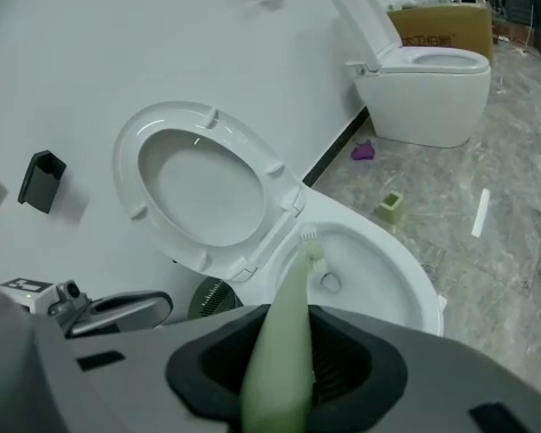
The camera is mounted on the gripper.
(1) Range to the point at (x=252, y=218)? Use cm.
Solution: 46cm
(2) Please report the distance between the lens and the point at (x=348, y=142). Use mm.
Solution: 1080mm
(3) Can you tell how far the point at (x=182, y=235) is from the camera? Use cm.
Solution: 38cm
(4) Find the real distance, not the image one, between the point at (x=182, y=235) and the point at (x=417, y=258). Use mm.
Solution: 803mm
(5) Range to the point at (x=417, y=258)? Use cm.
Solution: 53cm
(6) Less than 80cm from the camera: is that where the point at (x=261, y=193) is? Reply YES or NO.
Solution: YES
